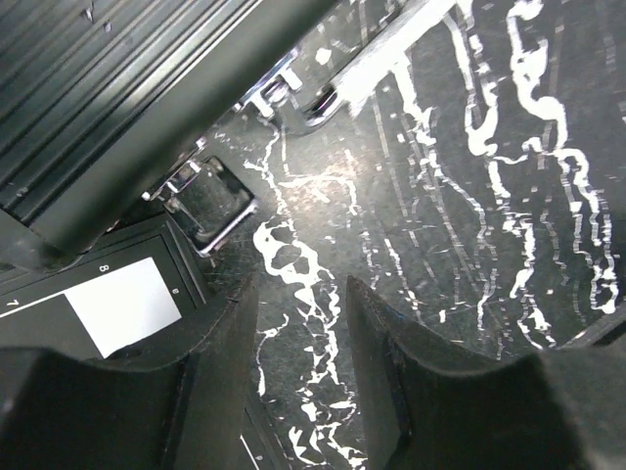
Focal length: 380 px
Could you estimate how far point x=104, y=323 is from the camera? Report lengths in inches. 6.2 in.
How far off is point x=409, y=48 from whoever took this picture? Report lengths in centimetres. 18.7 cm.
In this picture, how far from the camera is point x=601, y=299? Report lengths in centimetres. 28.0 cm.
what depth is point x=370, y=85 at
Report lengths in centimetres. 17.7 cm.
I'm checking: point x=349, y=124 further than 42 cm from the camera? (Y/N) N.
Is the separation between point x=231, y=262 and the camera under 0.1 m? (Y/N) N.
